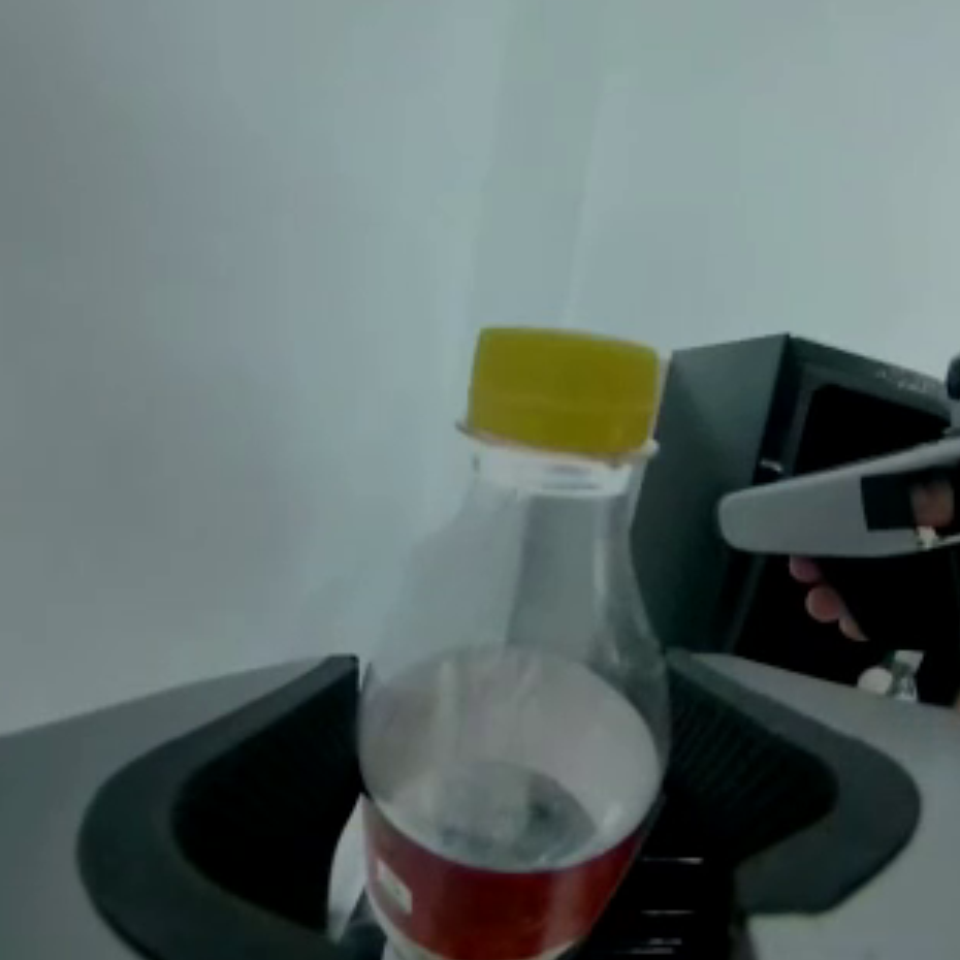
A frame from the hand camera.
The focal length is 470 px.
Q1. Determine whether the yellow cap at (562, 394) is wider than 3 cm.
A. No B. Yes
A1. A. No

Q2. How far does the yellow cap at (562, 394) extend at its longest?
A. 8 cm B. 3 cm C. 4 cm
A2. B. 3 cm

